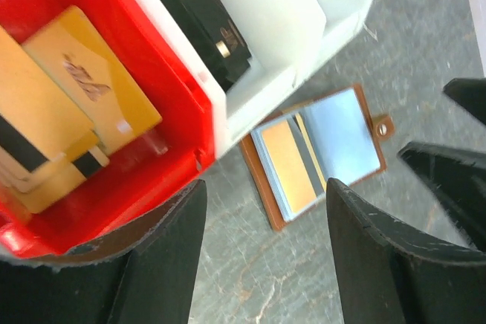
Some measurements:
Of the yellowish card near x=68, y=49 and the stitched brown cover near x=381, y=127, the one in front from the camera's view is the yellowish card.
